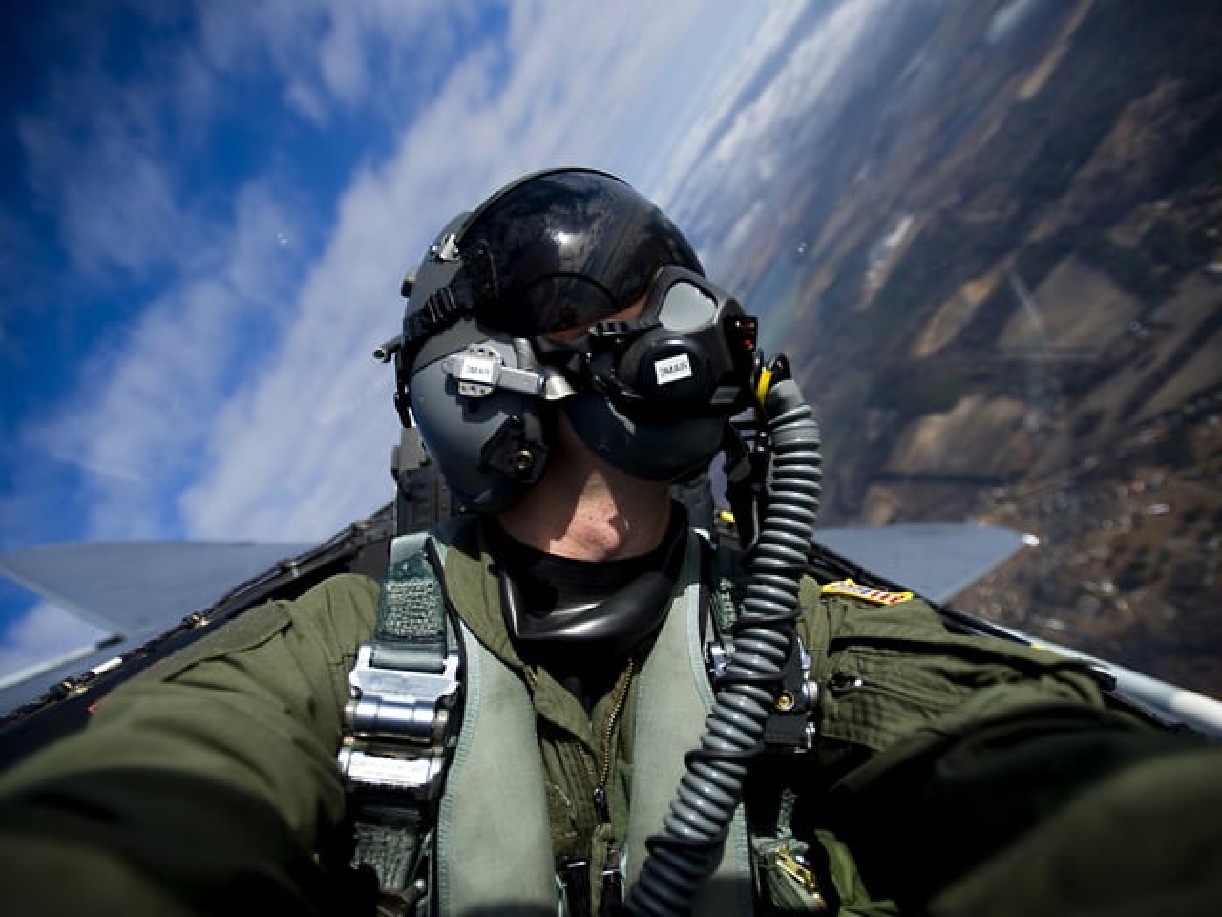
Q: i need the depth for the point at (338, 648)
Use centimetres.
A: About 60.6 centimeters.
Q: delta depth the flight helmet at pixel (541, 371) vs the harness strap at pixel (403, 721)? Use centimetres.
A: 8.5 centimeters behind.
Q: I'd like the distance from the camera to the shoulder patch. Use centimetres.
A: Close to 73.9 centimeters.
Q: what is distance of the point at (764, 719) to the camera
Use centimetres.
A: The camera is 59.7 centimeters from the point at (764, 719).
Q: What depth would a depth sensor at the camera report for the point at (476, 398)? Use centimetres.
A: It's roughly 64.0 centimeters from the lens.
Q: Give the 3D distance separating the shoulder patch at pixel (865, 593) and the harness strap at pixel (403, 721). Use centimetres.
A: It's about 44.5 centimeters.
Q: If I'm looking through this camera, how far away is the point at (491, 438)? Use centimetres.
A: Looks like 63.9 centimeters.
